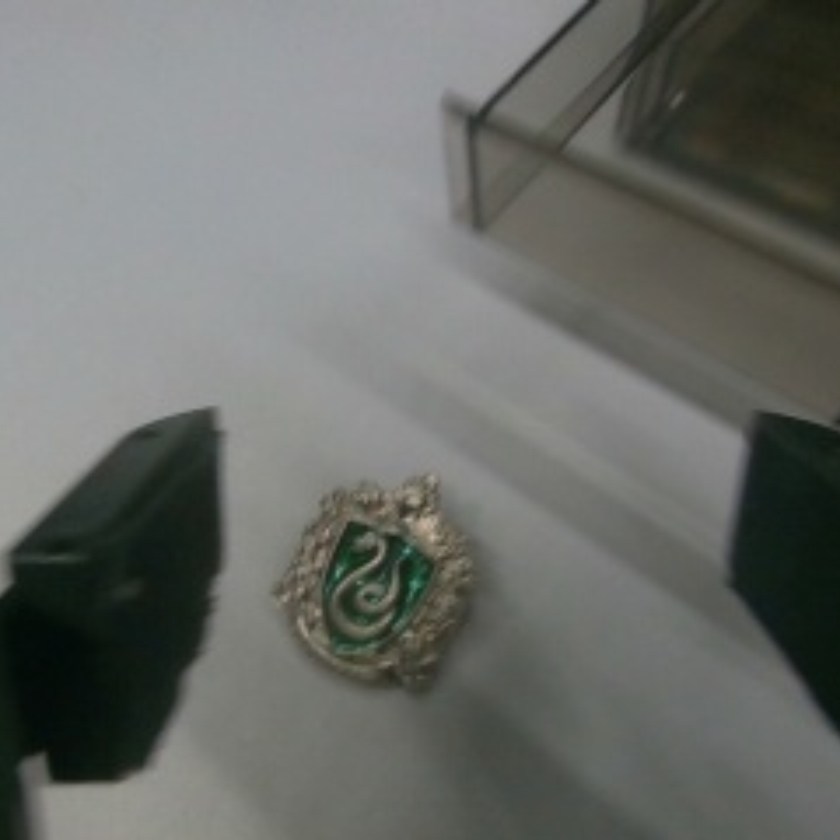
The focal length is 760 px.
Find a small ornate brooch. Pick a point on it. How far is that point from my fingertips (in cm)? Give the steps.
Where the fingertips would meet: pixel (461, 463), depth: about 11.2 cm
Small ornate brooch: pixel (379, 575), depth: about 13.9 cm
Forward = object depth - fingertip depth = 13.9 - 11.2 = 2.7 cm
Right of the fingertips: about -1.3 cm
Down from the fingertips: about 2.2 cm
Distance = sqrt(forward^2 + right^2 + down^2) = sqrt(2.7^2 + (-1.3)^2 + 2.2^2) = 3.7 cm
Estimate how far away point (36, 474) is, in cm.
16.7
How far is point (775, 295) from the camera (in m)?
0.11
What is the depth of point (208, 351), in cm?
18.1
